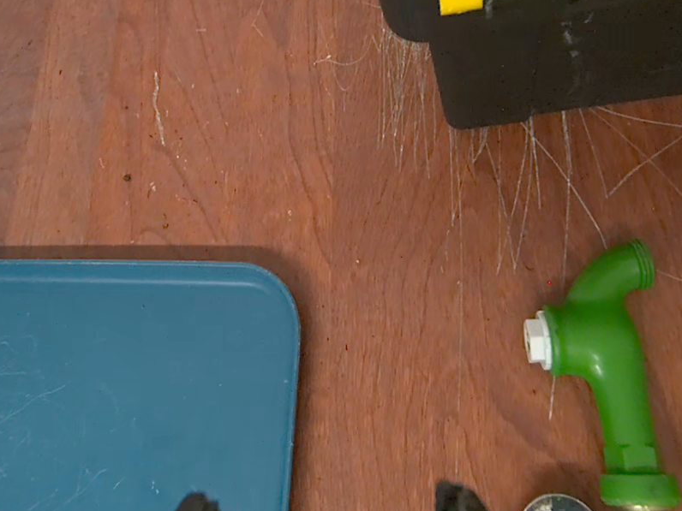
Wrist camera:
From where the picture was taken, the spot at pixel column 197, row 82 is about 0.349 m away.
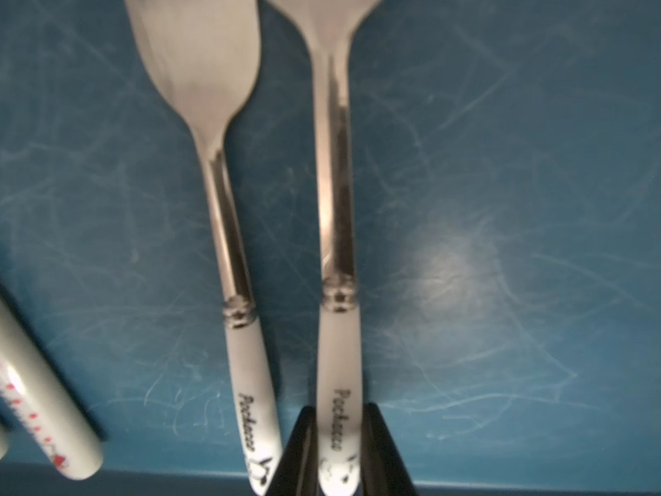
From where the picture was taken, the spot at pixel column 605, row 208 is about 0.064 m away.
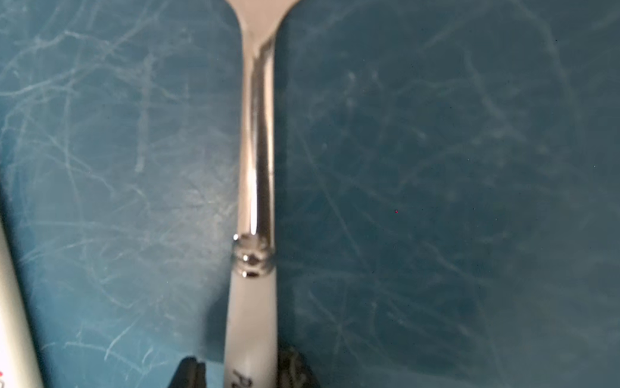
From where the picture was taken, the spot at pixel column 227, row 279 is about 0.092 m away.
